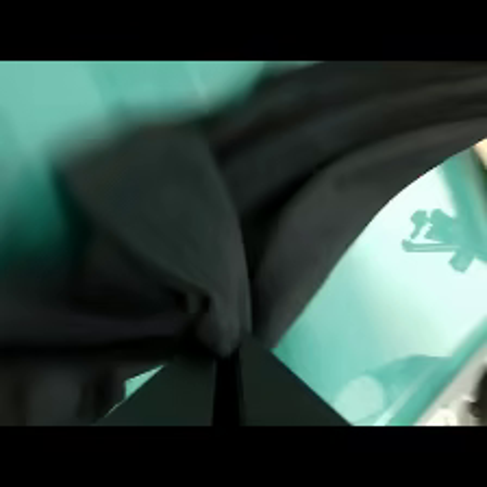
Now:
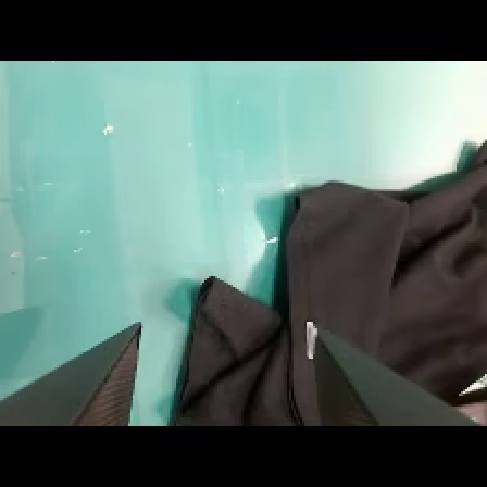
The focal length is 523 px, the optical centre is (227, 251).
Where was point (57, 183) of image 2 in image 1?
out of view
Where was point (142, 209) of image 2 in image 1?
out of view
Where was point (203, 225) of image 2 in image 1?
out of view
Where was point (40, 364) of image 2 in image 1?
out of view
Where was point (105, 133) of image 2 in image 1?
out of view
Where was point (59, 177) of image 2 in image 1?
out of view
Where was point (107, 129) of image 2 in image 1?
out of view
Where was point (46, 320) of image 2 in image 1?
out of view
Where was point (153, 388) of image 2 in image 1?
out of view
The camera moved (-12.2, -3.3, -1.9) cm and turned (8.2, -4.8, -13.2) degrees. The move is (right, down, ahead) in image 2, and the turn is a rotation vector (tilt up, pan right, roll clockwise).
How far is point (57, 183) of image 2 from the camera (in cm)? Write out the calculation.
Same point in image 1: out of view, so can't triangulate
Depth by eye ≈ 28.9 cm
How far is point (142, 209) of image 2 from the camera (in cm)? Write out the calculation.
Same point in image 1: out of view, so can't triangulate
Depth by eye ≈ 31.6 cm
